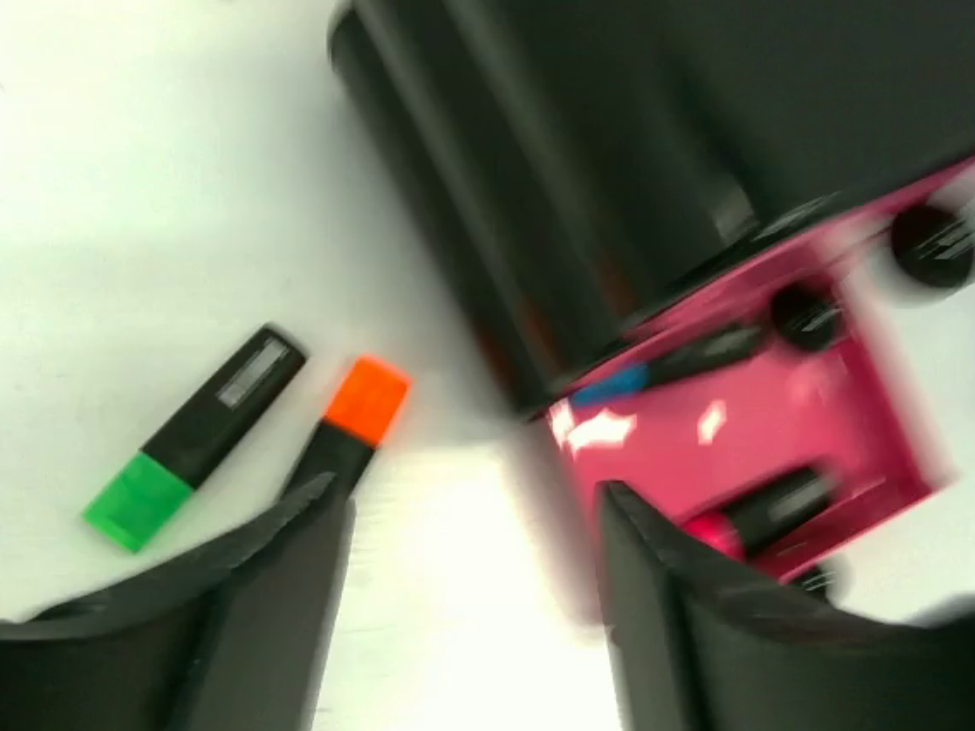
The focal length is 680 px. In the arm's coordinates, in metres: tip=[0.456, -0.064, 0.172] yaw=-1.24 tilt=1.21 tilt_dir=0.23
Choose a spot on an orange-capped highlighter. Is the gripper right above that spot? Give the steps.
Orange-capped highlighter: at (356, 412)
Spot straight below the gripper: (392, 560)
Offset right in the image ≈ -0.020 m
Offset up in the image ≈ 0.059 m
Image right, in the arm's axes = (cos(yaw), sin(yaw)) = (cos(-1.24), sin(-1.24)) = (0.325, -0.946)
Image up, in the arm's axes = (-sin(yaw), cos(yaw)) = (0.946, 0.325)
Move = offset right · image right + offset up · image up = -0.020 · (0.325, -0.946) + 0.059 · (0.946, 0.325) = (0.049, 0.038) m
Goal = tip + move = (0.456, -0.064) + (0.049, 0.038) = (0.505, -0.026) m
Distance to move = √(0.049² + 0.038²) = 0.062 m
Lined up (within 0.02 m)? 0.062 ≥ 0.02, so no
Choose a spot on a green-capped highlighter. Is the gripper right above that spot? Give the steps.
Green-capped highlighter: at (199, 438)
Spot straight below the gripper: (392, 560)
Offset right in the image ≈ -0.080 m
Offset up in the image ≈ 0.043 m
Image right, in the arm's axes = (cos(yaw), sin(yaw)) = (cos(-1.24), sin(-1.24)) = (0.325, -0.946)
Image up, in the arm's axes = (-sin(yaw), cos(yaw)) = (0.946, 0.325)
Move = offset right · image right + offset up · image up = -0.080 · (0.325, -0.946) + 0.043 · (0.946, 0.325) = (0.015, 0.090) m
Goal = tip + move = (0.456, -0.064) + (0.015, 0.090) = (0.471, 0.026) m
Distance to move = √(0.015² + 0.090²) = 0.091 m
Lined up (within 0.02 m)? 0.091 ≥ 0.02, so no
